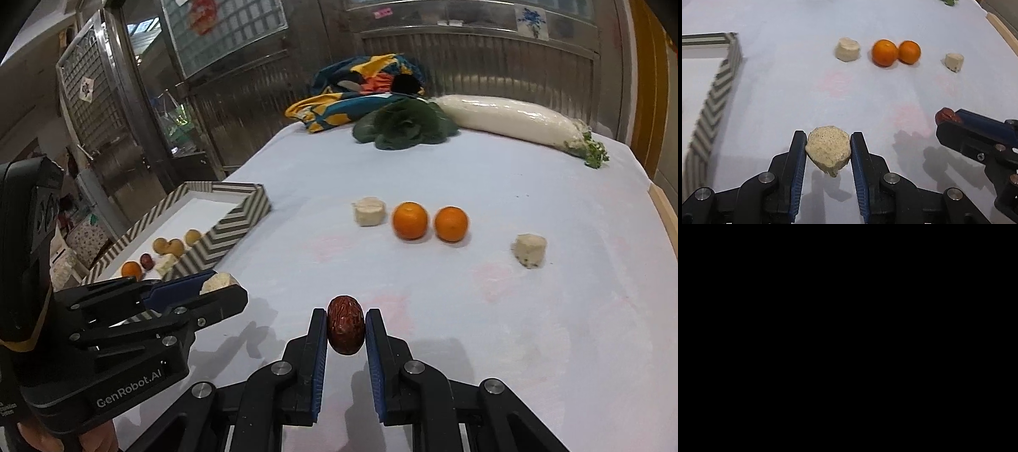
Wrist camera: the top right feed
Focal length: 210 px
Can you estimate how wide the pale speckled chunk at x=828, y=152 actually is? Tell me briefly. Answer: roughly 2.7 cm
Which has the larger depth value, the pale speckled chunk at x=828, y=152 or the table at x=777, y=77? Answer in a sentence. Answer: The more distant is the table.
